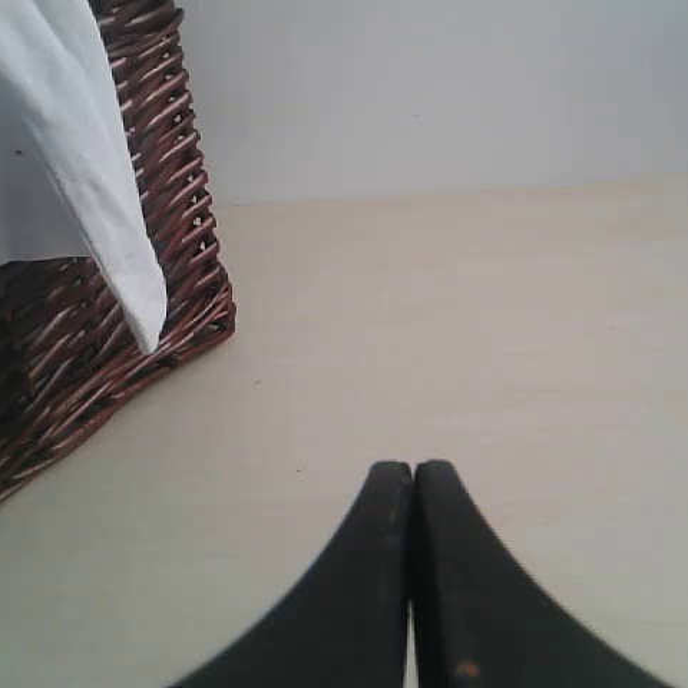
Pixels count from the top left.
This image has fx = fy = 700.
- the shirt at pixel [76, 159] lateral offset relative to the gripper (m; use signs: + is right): -0.118
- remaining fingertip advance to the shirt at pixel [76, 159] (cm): 16.1
